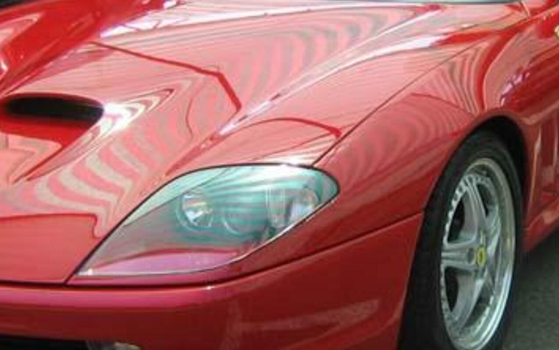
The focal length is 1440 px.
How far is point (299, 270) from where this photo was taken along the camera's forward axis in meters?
3.24

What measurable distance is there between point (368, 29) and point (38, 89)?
3.07ft

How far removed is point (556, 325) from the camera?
4288mm

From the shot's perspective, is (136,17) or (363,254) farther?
(136,17)

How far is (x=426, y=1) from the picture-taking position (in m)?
4.33

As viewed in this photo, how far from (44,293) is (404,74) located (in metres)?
1.15

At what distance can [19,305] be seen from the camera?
317 centimetres

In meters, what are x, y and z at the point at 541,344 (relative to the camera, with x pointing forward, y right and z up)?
(4.15, 0.76, -0.49)

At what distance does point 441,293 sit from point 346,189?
0.49m

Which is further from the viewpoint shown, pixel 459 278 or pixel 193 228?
pixel 459 278

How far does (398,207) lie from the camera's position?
3.46 meters

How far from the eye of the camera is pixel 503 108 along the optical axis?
3904 mm

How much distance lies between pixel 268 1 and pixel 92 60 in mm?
642

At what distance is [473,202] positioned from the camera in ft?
12.6

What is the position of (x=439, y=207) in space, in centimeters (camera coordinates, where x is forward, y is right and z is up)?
(360, 40, -8)

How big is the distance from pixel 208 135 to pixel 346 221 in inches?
16.8

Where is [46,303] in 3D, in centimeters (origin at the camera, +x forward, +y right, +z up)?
(316, -51, -28)

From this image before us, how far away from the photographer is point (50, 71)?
3.98m

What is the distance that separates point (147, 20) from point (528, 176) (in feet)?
4.06

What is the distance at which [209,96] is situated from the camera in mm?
3712

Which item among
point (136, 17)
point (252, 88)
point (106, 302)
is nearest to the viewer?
point (106, 302)

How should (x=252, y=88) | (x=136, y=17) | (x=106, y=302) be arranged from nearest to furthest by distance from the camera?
(x=106, y=302) → (x=252, y=88) → (x=136, y=17)

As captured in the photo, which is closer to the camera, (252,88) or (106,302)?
(106,302)
